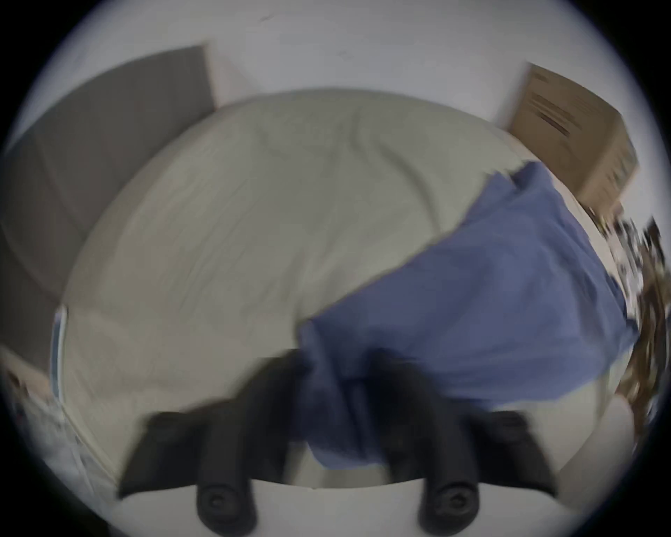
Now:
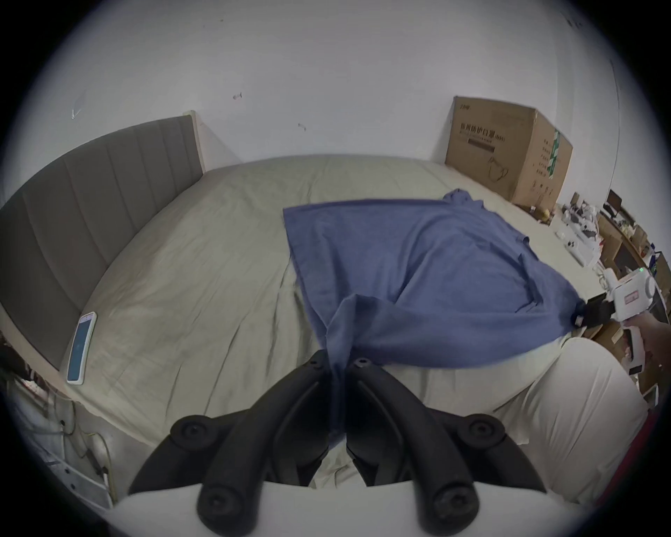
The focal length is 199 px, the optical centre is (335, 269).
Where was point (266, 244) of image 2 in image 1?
[275, 207]
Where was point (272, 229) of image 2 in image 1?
[290, 179]
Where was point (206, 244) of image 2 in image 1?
[184, 202]
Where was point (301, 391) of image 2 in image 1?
on the gripper
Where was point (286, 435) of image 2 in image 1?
on the gripper
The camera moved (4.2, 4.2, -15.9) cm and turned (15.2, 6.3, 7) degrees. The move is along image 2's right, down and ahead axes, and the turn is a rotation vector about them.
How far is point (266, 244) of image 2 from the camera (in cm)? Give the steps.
In image 1: (275, 207)
Lens distortion: small
Corrected for the turn = (275, 207) rotated by (-15.2, -6.3, -7) degrees = (249, 269)
Parallax in y = 269 - 244 = 25 px
Pixels from centre = 269 - 269 = 0 px
Depth = (focal length · move down - pixels from centre · move ahead) / parallax = (199 · 4.2 - 0 · (-15.9)) / 25 = (835.8 - 0) / 25 = 835.8 / 25 = 33.4 cm
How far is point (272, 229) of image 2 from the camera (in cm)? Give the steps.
In image 1: (290, 179)
Lens distortion: too large to triangulate
Estimated depth ≈ 37.8 cm
